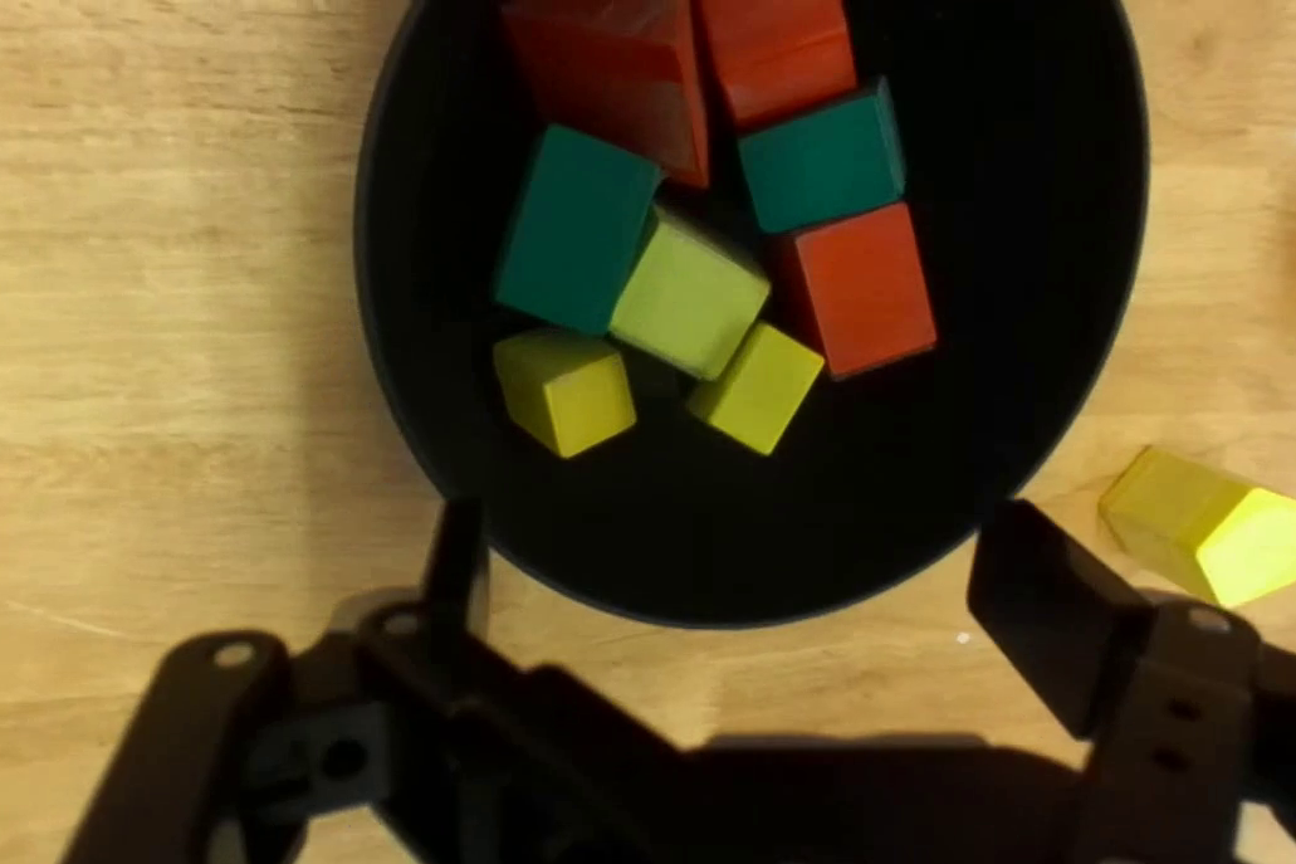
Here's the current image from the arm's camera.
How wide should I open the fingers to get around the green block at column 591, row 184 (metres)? ~0.027 meters.
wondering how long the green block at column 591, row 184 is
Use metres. ~0.040 meters.
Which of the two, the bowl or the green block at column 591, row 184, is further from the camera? The bowl.
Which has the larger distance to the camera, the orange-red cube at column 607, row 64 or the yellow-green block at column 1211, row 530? The yellow-green block.
